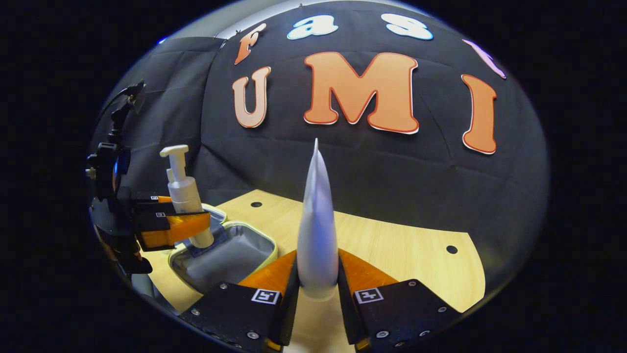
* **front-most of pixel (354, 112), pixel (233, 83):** pixel (354, 112)
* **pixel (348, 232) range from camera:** 51.0 cm
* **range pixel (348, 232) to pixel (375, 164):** 27.2 cm
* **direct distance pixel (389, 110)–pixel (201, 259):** 69.2 cm
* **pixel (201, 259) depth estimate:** 28.9 cm
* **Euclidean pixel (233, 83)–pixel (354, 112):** 62.3 cm
